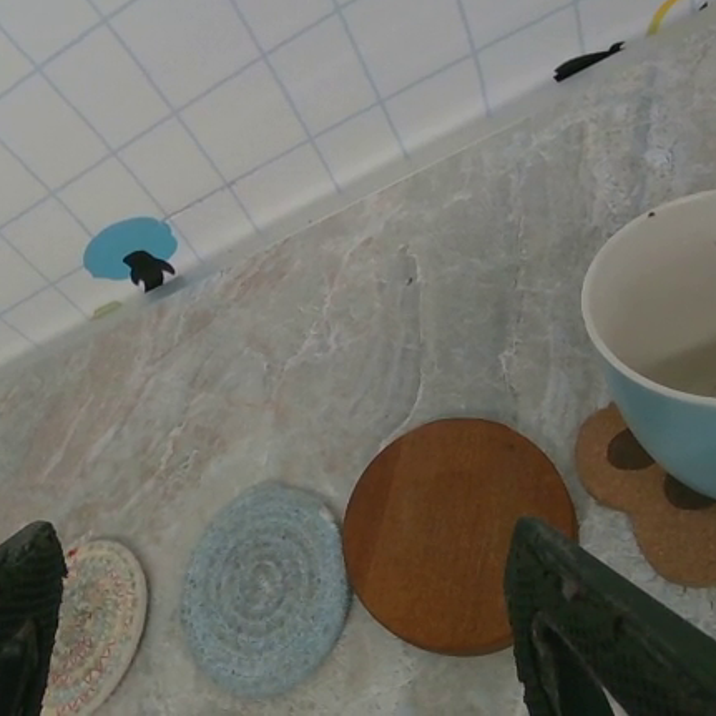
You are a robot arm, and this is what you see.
Input: is the cork coaster at [663, 520] on the gripper's right side
[a] No
[b] Yes
Output: [b]
Input: Determine how far the end effector tips are from the wooden coaster at [456, 534].
[a] 14.6 cm
[b] 9.4 cm
[c] 22.8 cm
Output: [c]
Input: Quick one: lateral offset from the jaws to the blue cup at [705, 343]?
[a] right by 17.1 cm
[b] left by 17.1 cm
Output: [a]
Input: Still short of the blue cup at [705, 343] after the jaws advance 26 cm straight ahead?
[a] Yes
[b] No
Output: [b]
